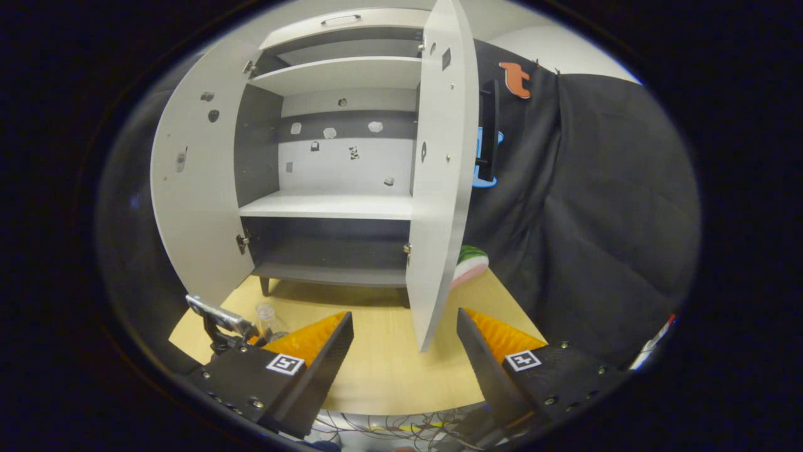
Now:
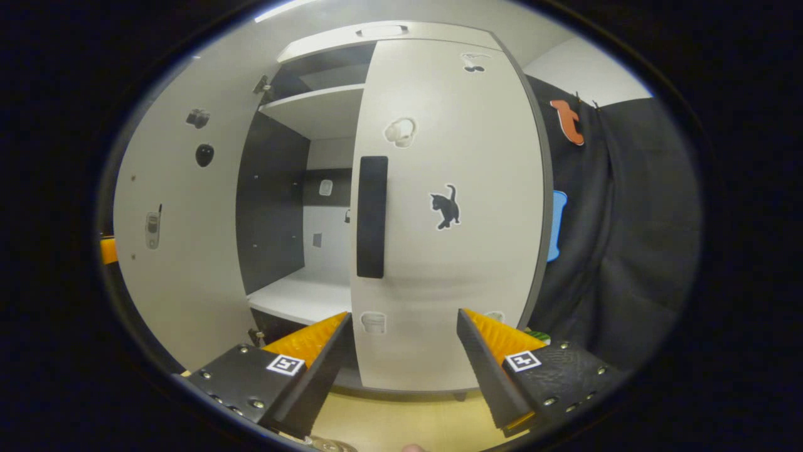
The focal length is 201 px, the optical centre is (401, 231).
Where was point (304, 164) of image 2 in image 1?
[279, 113]
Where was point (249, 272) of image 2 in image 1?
[241, 192]
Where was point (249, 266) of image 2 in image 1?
[241, 188]
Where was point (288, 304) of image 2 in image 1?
[268, 207]
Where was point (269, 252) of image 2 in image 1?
[254, 178]
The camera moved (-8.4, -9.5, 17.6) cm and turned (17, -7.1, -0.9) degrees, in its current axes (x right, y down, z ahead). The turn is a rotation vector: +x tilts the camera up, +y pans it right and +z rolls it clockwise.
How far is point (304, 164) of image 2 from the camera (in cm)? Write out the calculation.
Match in image 1: (279, 113)
Lens distortion: too large to triangulate
Depth by eye ≈ 51.9 cm
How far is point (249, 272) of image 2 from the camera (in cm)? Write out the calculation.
Match in image 1: (241, 192)
Lens distortion: too large to triangulate
Depth by eye ≈ 32.1 cm
